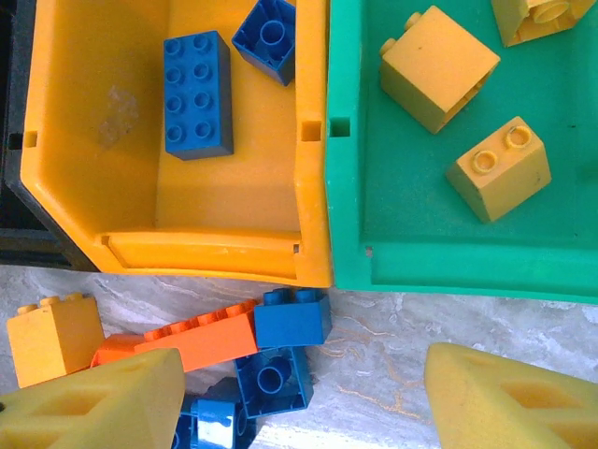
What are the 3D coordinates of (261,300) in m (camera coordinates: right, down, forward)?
(-0.022, 0.042, 0.202)

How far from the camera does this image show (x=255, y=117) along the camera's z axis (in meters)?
0.206

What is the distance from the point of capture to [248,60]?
0.199 metres

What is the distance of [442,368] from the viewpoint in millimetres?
84

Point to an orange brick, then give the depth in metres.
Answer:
(188,341), 0.177 metres

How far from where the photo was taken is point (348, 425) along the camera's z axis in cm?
18.9

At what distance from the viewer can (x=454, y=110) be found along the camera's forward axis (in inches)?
6.86

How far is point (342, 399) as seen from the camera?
0.190 metres

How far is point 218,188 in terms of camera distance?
20.7 centimetres

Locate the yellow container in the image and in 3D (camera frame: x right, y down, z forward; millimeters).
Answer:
(178, 245), at (-55, 9, 166)

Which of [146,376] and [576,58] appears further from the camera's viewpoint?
[576,58]

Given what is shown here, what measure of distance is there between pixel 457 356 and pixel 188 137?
16.4 cm

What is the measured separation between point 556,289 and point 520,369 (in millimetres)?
87

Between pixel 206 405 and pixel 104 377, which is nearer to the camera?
pixel 104 377

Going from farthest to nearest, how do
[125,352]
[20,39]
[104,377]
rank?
1. [125,352]
2. [20,39]
3. [104,377]

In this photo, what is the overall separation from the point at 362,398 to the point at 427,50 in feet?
0.556

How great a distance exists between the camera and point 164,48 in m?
0.196

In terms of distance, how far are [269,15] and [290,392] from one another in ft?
0.640

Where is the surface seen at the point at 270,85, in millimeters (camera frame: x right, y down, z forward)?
(-17, -78, 205)
